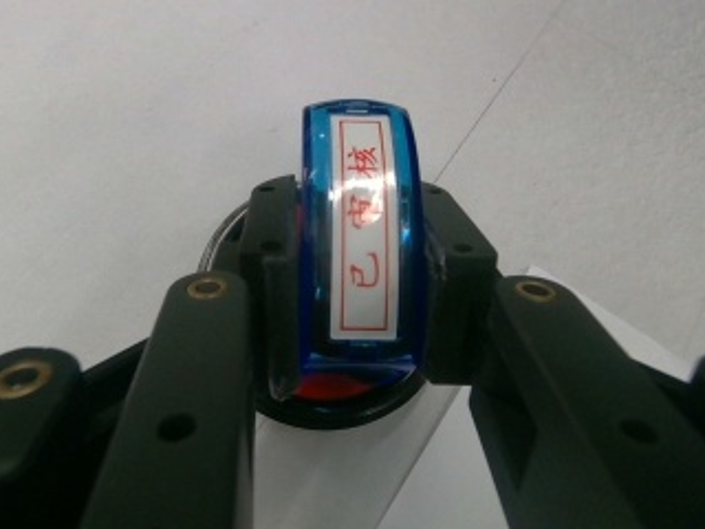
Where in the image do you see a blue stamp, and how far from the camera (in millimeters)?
column 360, row 250, 92 millimetres
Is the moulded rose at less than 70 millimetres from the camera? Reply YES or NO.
I don't see a moulded rose.
